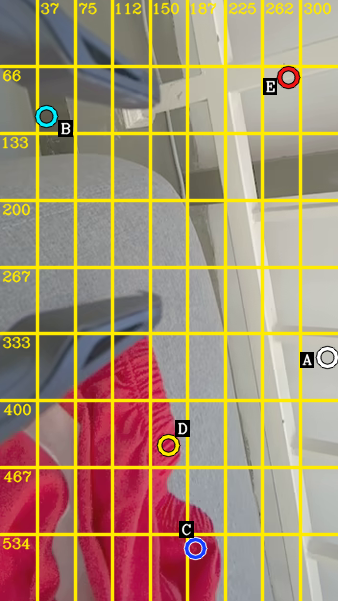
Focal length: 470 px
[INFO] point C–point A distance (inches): 30.3
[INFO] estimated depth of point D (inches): 8.9
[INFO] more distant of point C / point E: point E
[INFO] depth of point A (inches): 37.4
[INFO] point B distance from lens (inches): 25.0
